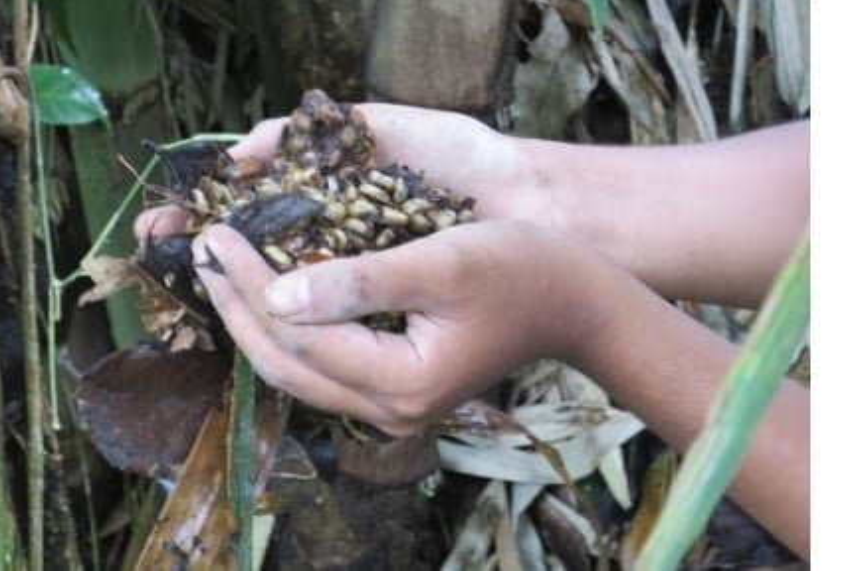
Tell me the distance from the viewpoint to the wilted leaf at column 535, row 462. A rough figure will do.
About 92 cm from the camera.
